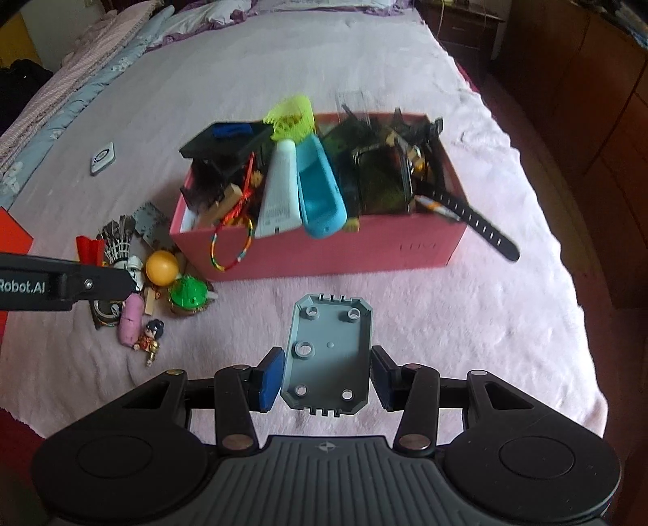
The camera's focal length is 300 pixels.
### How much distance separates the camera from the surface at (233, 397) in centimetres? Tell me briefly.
7.5 cm, roughly.

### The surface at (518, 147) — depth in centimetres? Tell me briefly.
Depth: 108.6 cm.

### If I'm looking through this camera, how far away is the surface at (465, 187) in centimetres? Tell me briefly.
Around 37.3 cm.

